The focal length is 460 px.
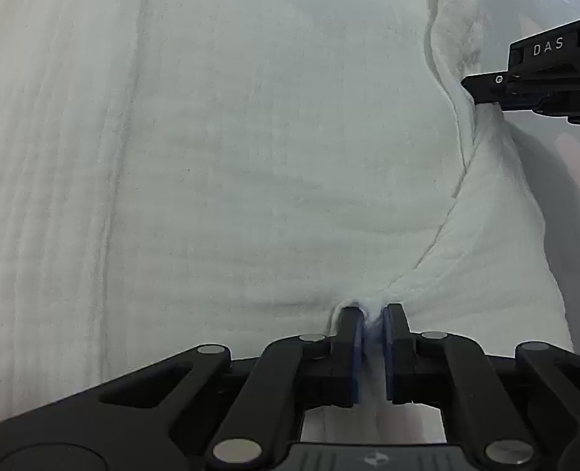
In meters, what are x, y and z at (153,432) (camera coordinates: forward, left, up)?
(0.068, 0.023, -0.031)

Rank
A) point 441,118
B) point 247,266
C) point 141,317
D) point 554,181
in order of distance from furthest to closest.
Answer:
point 554,181 > point 441,118 > point 247,266 > point 141,317

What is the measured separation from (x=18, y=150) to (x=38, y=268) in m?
0.031

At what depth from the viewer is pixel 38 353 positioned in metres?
0.098

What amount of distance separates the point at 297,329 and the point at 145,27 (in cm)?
11.7

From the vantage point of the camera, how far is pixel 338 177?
7.00 inches

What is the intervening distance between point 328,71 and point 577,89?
0.429 ft

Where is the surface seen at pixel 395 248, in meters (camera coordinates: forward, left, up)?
(0.179, -0.041, -0.005)

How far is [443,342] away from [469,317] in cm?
8.1

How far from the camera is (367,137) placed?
0.632 feet

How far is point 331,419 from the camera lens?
0.137 m

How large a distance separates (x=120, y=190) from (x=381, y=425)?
11.1 centimetres

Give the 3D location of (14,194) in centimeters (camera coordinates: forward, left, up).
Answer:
(10.4, 7.1, 0.9)

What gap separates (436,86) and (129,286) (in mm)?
191

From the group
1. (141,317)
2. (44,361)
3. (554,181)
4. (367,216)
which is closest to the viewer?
(44,361)

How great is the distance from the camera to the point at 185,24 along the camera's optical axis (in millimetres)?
162

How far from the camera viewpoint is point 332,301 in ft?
0.519

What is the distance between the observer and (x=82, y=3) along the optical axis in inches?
4.91

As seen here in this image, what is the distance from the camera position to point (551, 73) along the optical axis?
0.194m

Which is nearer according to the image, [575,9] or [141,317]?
[141,317]

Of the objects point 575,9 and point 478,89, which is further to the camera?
point 575,9

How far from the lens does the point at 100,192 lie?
12.0cm

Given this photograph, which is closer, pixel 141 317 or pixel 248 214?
pixel 141 317
